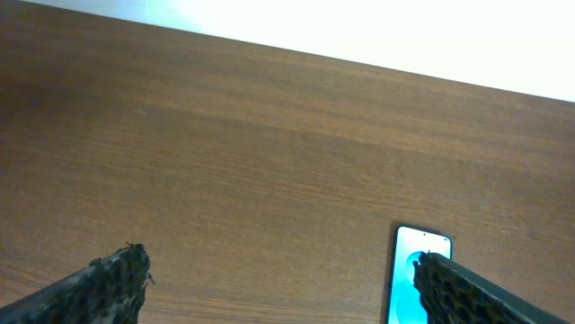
Query: How far is the phone located at (x=416, y=239) from where the fingertips are (centimetres)?
Result: It's 34.4 cm.
